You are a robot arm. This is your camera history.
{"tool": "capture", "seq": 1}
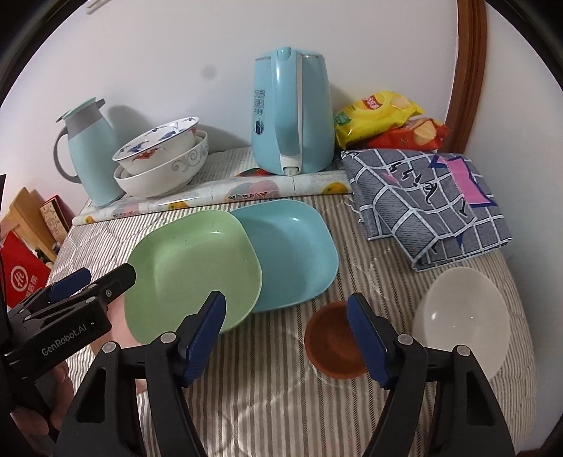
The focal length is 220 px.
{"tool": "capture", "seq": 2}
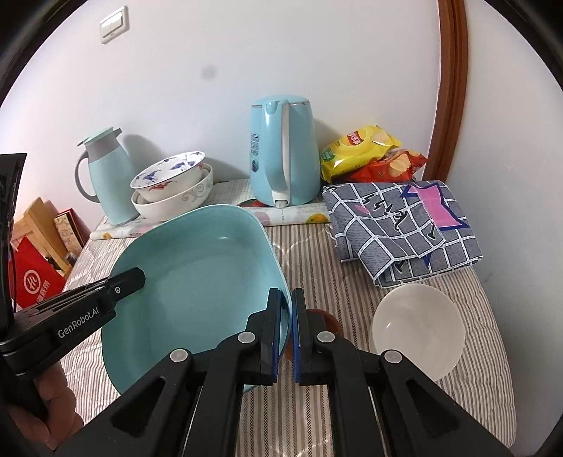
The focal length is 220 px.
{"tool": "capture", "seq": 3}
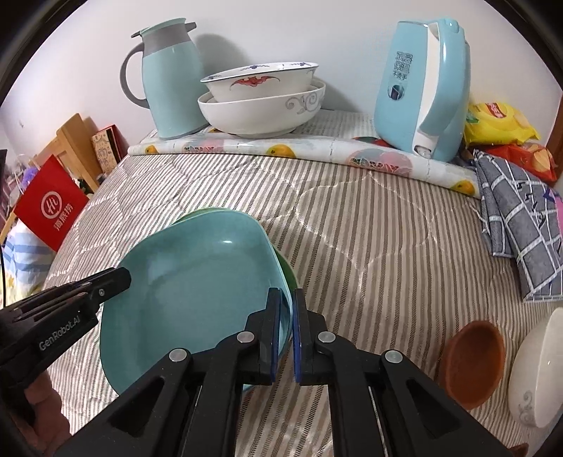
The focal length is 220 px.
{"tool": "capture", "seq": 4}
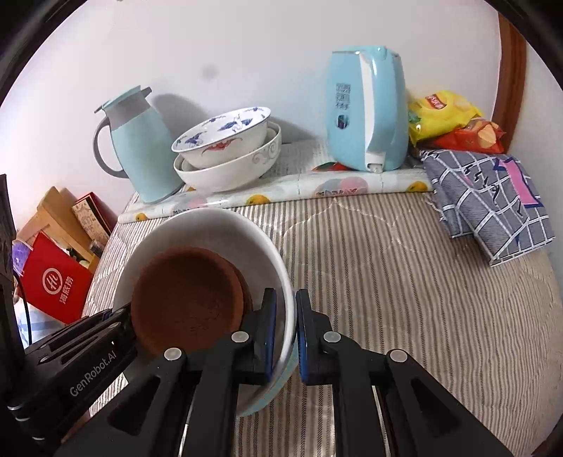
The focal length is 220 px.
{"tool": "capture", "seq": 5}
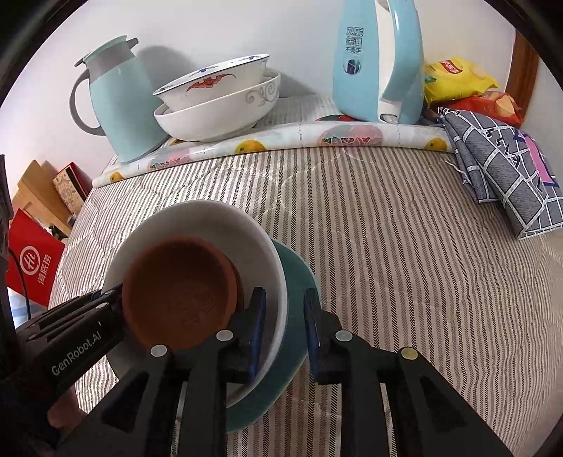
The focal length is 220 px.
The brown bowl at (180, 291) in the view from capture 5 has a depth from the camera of 11.2 centimetres.
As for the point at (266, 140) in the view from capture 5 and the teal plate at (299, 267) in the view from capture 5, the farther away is the point at (266, 140) in the view from capture 5.
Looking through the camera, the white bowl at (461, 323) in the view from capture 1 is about 18.3 centimetres away.
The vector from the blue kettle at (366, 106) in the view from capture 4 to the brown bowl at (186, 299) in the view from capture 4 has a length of 29.9 centimetres.
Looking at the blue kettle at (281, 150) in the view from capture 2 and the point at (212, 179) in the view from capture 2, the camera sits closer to the blue kettle at (281, 150) in the view from capture 2.
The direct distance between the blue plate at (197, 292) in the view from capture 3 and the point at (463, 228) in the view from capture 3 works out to 28.3 centimetres.
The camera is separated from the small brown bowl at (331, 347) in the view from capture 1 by 18.7 centimetres.
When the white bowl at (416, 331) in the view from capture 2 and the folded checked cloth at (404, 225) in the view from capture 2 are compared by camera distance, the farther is the folded checked cloth.
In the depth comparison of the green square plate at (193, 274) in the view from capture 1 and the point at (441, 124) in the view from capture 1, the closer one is the green square plate at (193, 274) in the view from capture 1.
